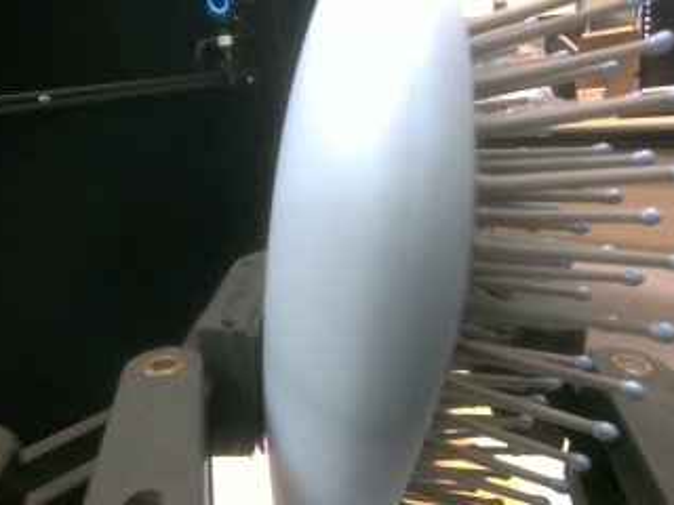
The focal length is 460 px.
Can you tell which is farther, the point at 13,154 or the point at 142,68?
the point at 142,68

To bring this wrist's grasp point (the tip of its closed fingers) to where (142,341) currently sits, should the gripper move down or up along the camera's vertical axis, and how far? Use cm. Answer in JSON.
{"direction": "down", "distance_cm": 25.6}

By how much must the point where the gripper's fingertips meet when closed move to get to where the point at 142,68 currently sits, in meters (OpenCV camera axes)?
(-0.530, -0.501, 1.103)

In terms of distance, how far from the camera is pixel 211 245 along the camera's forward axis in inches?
56.19

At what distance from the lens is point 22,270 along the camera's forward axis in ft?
3.619

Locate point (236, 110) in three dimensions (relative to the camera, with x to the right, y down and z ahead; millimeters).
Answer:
(-307, -436, 1400)

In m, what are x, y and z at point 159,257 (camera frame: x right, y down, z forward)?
(-0.518, 0.016, 1.325)

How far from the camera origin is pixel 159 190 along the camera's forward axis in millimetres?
1295

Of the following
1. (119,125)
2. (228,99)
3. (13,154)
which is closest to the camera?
(13,154)

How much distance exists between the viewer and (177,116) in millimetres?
1294

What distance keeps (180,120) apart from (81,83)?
262 millimetres

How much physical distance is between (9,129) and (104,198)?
257 millimetres

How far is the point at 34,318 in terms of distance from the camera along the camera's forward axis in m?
1.137

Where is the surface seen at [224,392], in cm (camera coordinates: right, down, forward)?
(-1.9, 2.4, 7.7)

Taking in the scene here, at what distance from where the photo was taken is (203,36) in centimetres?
129.9

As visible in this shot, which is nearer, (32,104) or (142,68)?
(32,104)

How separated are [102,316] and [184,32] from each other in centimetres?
82.2

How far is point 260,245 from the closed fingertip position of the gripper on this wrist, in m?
1.453

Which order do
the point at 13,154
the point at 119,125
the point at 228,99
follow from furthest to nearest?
the point at 228,99 > the point at 119,125 > the point at 13,154

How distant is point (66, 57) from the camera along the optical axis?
1.101 meters

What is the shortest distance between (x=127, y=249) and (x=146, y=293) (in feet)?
0.466

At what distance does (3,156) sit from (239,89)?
65.3 cm

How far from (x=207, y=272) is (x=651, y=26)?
1.462 metres

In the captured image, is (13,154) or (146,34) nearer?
(13,154)

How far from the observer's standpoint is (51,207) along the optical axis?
1126 mm

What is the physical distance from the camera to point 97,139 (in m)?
1.173
